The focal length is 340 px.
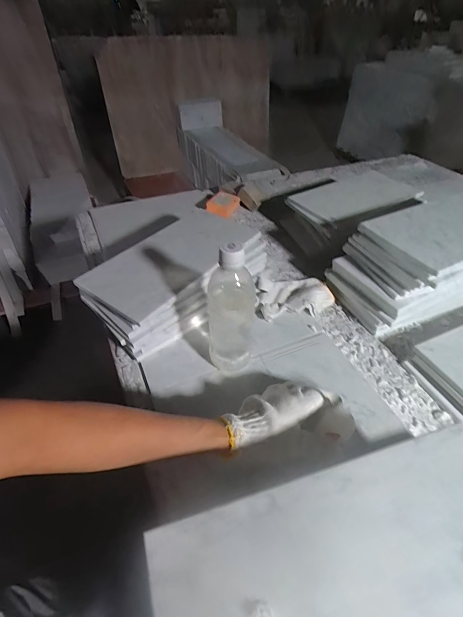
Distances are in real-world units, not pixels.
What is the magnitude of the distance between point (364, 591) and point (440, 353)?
1.253ft

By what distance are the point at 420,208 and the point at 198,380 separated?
0.49 meters

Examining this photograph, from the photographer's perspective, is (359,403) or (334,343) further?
(334,343)

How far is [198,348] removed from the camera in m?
0.57

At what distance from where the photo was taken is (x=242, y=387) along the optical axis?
1.645 feet

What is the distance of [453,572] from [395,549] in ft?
0.13

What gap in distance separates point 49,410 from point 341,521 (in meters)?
0.27

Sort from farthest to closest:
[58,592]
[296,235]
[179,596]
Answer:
[296,235]
[58,592]
[179,596]

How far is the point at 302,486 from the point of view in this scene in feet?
0.93

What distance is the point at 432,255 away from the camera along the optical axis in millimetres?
507

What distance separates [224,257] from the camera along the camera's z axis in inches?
15.61

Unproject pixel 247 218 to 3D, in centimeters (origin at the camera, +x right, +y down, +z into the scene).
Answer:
(4.1, -23.7, 89.3)

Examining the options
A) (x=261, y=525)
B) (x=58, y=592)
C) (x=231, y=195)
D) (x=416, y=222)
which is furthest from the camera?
(x=231, y=195)

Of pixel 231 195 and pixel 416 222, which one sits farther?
pixel 231 195

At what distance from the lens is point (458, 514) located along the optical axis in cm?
27.0

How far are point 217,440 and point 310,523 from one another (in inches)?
4.88

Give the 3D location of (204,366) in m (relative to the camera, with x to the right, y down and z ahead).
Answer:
(-0.041, 0.091, 0.530)

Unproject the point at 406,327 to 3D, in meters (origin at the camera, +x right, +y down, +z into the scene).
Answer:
(0.314, 0.033, 0.607)

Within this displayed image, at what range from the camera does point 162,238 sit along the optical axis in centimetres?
62.3

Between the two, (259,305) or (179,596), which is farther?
(259,305)

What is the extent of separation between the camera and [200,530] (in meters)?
0.26

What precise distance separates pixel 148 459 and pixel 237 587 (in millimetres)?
152

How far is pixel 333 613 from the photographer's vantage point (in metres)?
0.23
